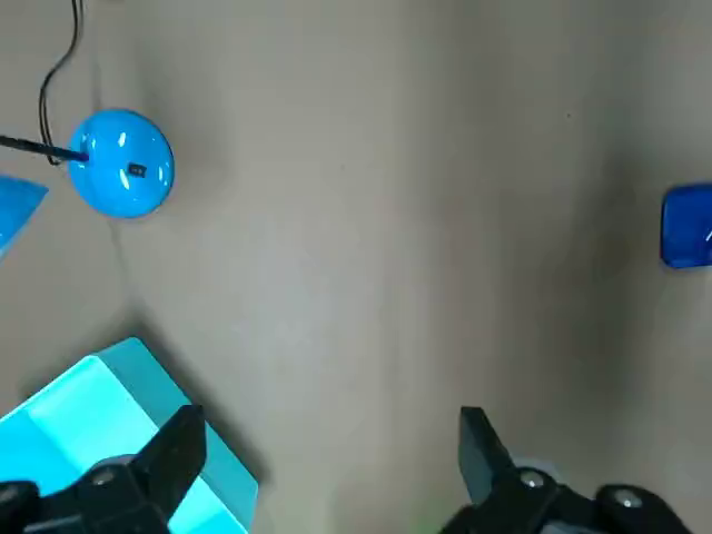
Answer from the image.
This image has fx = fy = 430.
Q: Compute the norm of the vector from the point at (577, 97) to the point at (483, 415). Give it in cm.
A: 55.8 centimeters.
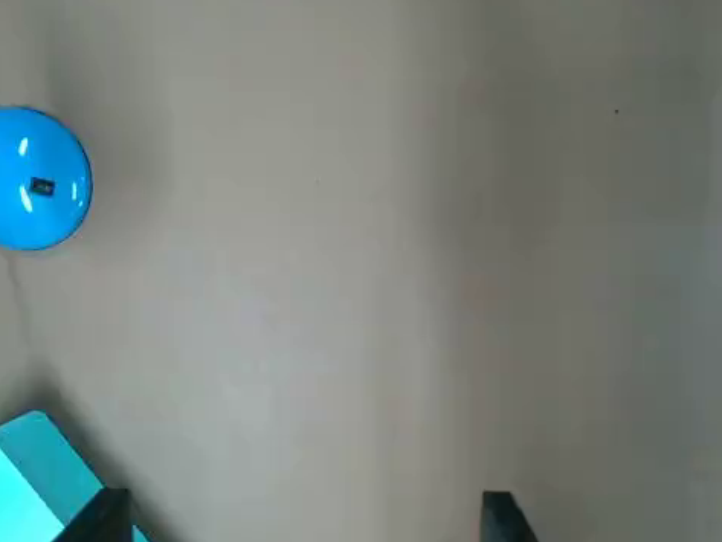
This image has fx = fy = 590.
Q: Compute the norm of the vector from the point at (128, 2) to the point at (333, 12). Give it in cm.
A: 20.0 centimeters.
